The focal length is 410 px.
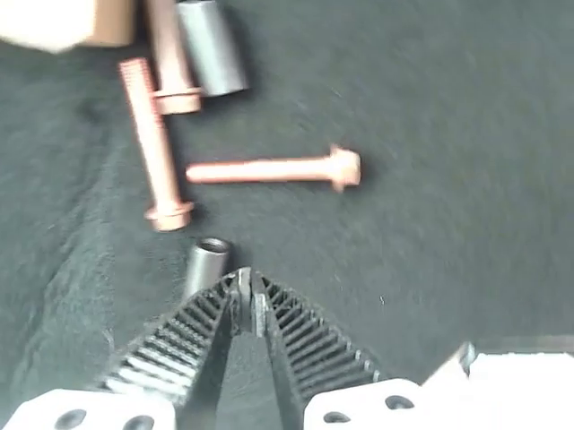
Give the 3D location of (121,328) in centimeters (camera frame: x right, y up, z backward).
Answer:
(-8.5, -6.5, -22.3)

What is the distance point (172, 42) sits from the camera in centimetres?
14.8

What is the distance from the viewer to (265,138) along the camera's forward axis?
0.175 meters

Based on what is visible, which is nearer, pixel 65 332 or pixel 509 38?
pixel 509 38

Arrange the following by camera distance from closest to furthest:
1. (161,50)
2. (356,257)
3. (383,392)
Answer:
1. (383,392)
2. (161,50)
3. (356,257)

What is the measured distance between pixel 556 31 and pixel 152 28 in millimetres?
152

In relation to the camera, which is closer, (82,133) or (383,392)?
(383,392)

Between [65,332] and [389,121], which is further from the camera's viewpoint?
[65,332]

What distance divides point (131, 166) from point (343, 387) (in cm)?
13.8

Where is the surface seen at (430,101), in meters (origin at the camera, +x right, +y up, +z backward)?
(0.062, 0.044, -0.167)

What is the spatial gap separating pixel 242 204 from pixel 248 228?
13 mm

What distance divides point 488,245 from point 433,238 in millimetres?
27

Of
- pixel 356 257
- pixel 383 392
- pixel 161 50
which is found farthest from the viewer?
pixel 356 257

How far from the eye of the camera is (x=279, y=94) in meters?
0.167

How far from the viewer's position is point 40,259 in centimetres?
20.4

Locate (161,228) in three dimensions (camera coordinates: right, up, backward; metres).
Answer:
(-0.051, -0.009, -0.179)

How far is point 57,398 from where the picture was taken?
0.241ft

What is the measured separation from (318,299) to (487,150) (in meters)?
0.106

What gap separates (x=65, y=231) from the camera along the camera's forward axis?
0.644 feet

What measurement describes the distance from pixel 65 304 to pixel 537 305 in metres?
0.245

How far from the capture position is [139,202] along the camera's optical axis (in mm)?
188

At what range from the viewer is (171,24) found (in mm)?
145

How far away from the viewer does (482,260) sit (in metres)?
0.198
